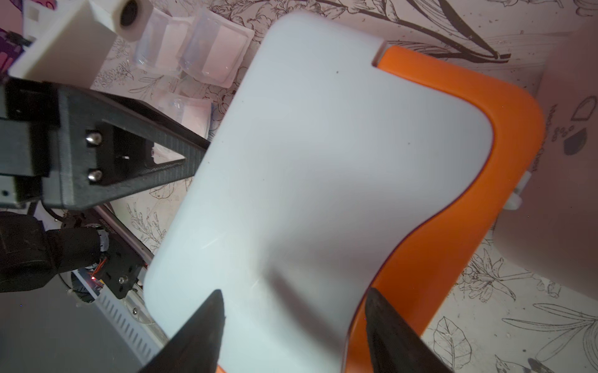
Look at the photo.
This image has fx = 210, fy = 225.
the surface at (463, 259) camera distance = 95 millimetres
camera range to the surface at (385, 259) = 102 millimetres
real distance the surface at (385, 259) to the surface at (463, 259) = 33 millimetres
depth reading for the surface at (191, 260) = 132 millimetres
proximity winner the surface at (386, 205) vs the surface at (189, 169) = the surface at (386, 205)
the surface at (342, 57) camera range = 116 millimetres
